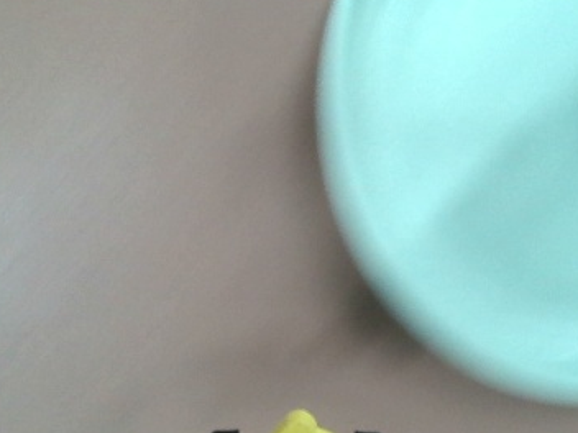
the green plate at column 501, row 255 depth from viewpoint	216mm
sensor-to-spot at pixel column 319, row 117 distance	218mm
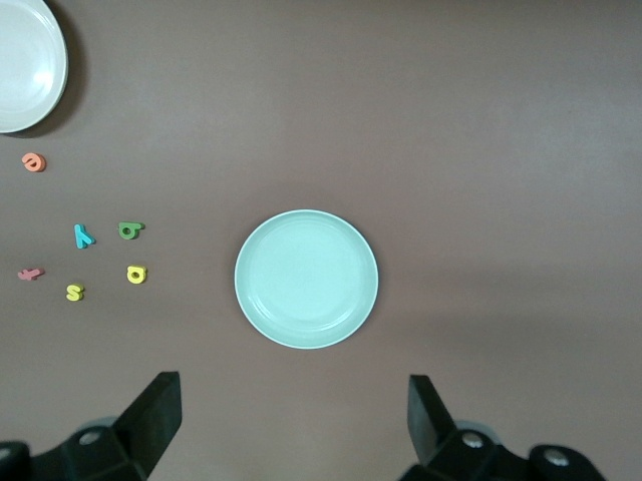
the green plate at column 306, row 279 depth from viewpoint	555mm
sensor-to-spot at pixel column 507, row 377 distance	573mm
